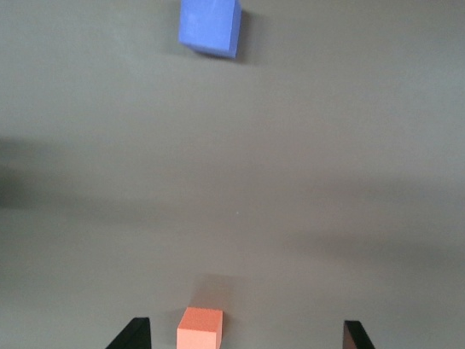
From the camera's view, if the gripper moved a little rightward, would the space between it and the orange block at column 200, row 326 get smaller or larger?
Larger.

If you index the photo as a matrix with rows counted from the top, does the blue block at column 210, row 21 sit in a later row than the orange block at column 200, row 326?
No.

